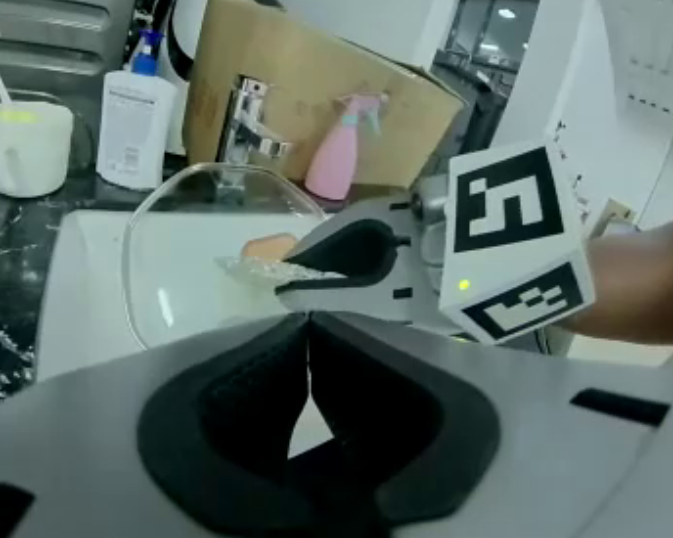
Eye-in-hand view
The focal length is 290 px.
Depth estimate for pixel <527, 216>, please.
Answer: Approximately 123 mm.
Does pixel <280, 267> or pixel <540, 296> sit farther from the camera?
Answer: Pixel <280, 267>.
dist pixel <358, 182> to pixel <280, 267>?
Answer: Approximately 496 mm.
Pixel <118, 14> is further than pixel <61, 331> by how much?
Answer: Approximately 145 mm.
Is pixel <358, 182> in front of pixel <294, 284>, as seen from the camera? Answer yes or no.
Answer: No.
